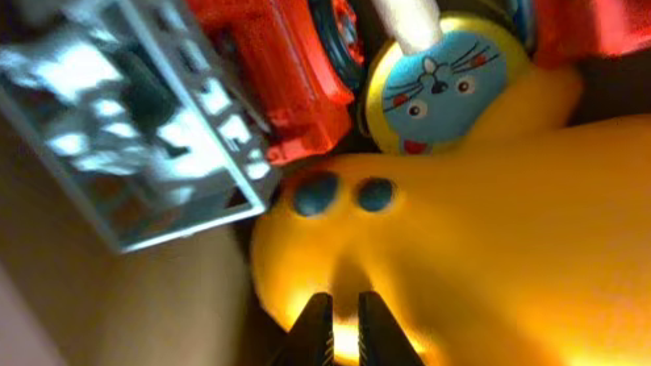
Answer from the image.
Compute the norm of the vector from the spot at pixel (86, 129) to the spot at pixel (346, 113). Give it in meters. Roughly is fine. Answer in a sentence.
The direct distance between the spot at pixel (86, 129) and the spot at pixel (346, 113) works out to 0.07 m.
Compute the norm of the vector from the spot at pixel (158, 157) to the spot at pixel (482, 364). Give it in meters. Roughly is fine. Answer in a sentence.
The direct distance between the spot at pixel (158, 157) and the spot at pixel (482, 364) works out to 0.08 m.
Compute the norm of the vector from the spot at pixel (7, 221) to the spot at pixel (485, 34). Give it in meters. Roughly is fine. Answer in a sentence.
The direct distance between the spot at pixel (7, 221) and the spot at pixel (485, 34) works out to 0.12 m.
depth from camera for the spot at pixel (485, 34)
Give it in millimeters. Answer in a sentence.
The camera is separated from the spot at pixel (485, 34) by 115 mm.
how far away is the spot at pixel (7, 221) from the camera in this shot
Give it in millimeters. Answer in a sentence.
The estimated depth of the spot at pixel (7, 221) from the camera is 89 mm.
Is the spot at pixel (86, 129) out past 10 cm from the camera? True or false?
false
